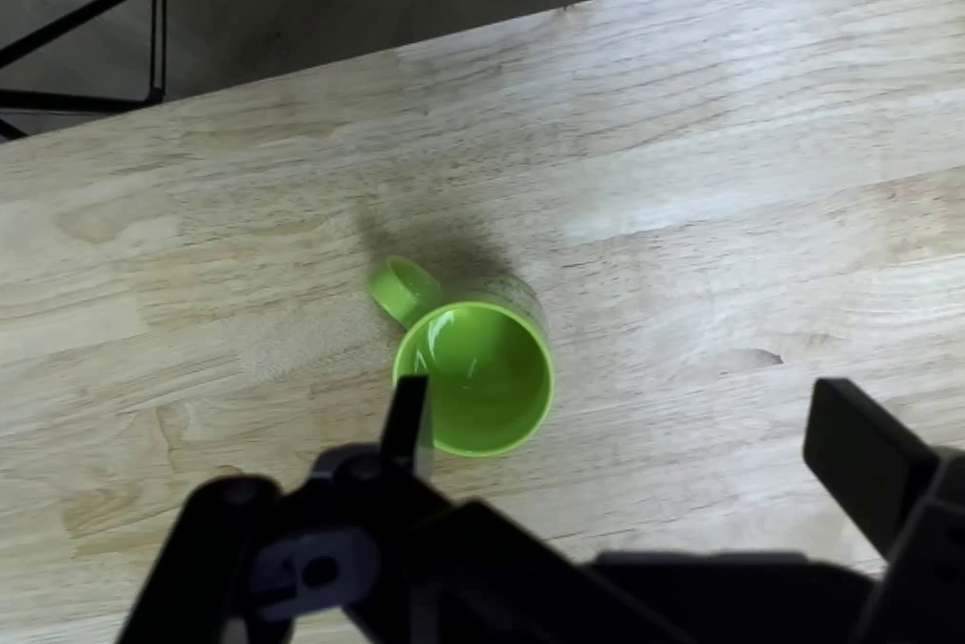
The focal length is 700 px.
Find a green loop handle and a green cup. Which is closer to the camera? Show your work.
Green loop handle: at (405, 289), depth ≈ 37.5 cm
Green cup: at (473, 344), depth ≈ 45.8 cm
Depths: 37.5 < 45.8
Closer: green loop handle
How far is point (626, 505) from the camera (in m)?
0.484
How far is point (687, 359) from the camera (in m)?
0.455
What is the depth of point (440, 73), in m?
0.420
